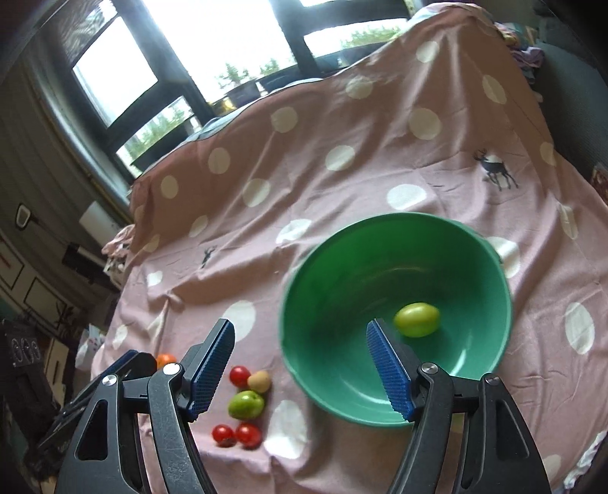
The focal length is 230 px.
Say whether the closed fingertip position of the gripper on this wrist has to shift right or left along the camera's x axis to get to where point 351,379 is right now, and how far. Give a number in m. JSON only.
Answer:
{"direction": "right", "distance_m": 0.048}

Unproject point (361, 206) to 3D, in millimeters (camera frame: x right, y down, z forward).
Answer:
(97, -91, 379)

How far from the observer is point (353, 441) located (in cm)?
17.2

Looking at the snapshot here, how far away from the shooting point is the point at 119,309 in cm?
50.0

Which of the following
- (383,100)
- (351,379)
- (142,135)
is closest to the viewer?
(351,379)

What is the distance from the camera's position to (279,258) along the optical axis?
1.131 feet

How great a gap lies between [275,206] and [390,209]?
0.737 ft

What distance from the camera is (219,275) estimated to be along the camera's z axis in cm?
37.6

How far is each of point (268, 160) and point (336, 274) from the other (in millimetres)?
362

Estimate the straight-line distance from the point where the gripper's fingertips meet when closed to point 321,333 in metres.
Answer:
0.132

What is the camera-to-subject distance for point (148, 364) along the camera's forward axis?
0.126 m

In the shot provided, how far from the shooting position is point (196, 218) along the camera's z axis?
1.964 ft

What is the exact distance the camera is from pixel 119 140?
3.049 feet

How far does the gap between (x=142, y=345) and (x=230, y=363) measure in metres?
0.248

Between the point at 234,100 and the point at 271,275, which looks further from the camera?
the point at 234,100

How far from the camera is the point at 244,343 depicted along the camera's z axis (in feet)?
1.003

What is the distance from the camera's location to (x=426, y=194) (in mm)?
334

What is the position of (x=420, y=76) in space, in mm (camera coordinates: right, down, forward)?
(251, -394, 338)

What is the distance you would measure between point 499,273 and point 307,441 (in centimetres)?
22.2

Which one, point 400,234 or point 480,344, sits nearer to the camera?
point 480,344

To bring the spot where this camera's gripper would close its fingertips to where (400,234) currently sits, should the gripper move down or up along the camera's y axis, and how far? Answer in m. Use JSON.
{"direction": "up", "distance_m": 0.066}

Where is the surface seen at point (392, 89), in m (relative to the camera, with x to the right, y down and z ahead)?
(0.199, -0.382, 0.390)

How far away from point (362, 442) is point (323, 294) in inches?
6.72

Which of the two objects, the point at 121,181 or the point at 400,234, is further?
the point at 121,181

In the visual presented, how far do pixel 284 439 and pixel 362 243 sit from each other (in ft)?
0.759

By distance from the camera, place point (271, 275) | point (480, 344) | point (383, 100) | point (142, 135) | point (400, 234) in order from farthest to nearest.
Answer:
point (142, 135) > point (383, 100) > point (271, 275) > point (400, 234) > point (480, 344)

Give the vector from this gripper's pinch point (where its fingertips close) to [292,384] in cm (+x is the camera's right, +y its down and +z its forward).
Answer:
(-1.2, 9.0, 8.7)
